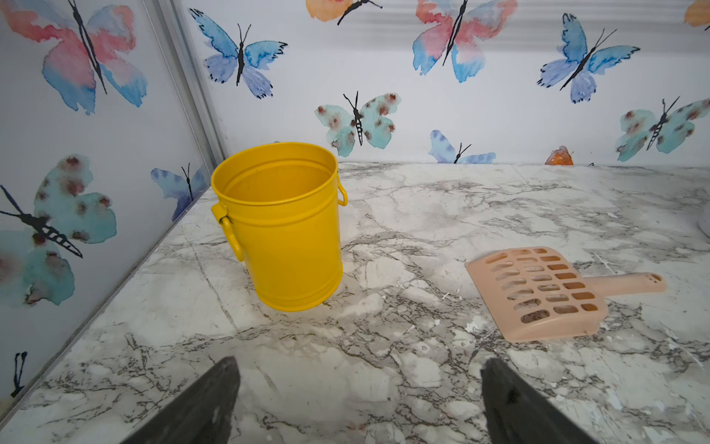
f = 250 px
far object pixel (628,266) vs pixel (367,33) ... pixel (367,33)
line length pixel (367,33) to pixel (296,161) ... 27.2 cm
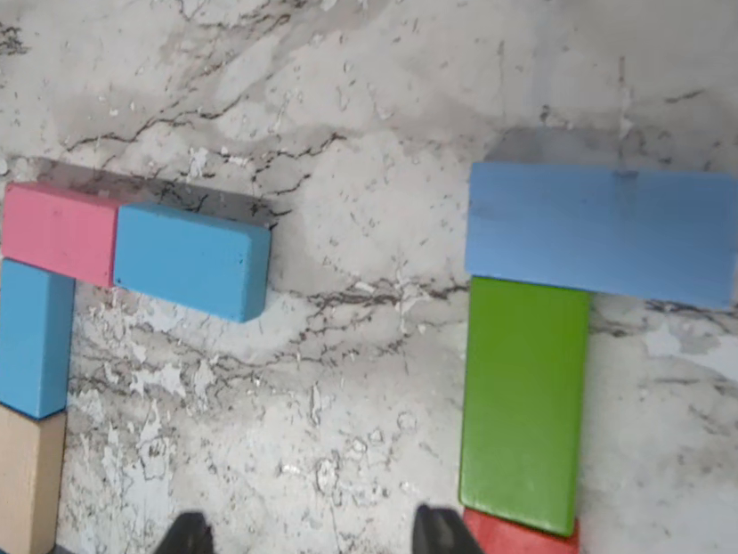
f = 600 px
far object pixel (313,441) vs pixel (82,479) ... pixel (82,479)
line length pixel (313,441) to pixel (82,479) ... 11.4 cm
